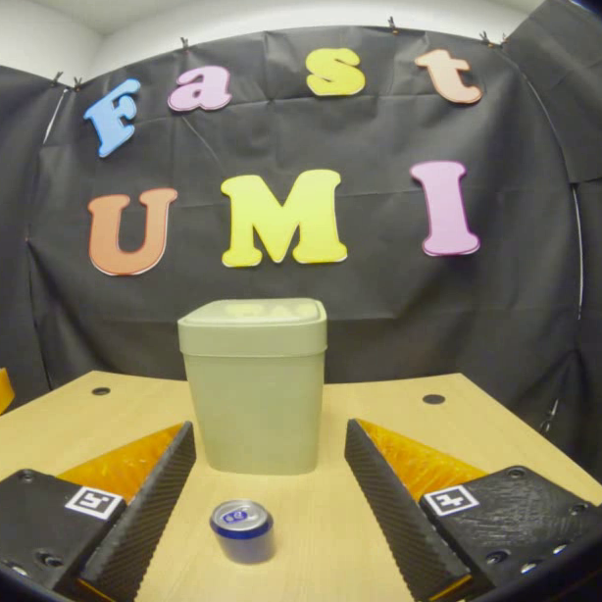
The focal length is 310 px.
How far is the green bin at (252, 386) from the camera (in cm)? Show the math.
True span ≈ 17.7 cm
Edges: (190, 386), (323, 386)
Apparent span = 323 − 190 = 133 px
Distance = focal length × true span / apparent span = 310 × 17.7 / 133 = 41.3 cm
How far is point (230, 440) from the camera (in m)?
0.41
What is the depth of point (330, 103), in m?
0.79
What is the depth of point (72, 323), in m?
0.90
